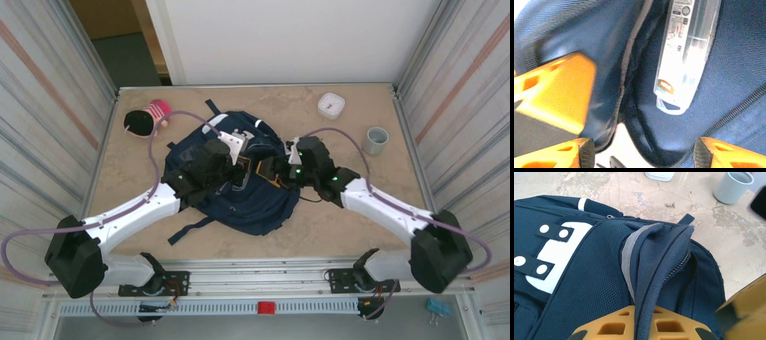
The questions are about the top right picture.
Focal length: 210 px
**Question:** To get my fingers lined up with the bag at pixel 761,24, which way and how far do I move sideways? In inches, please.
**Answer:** 2.8in right

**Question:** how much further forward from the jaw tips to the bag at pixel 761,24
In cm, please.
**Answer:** 6.1cm

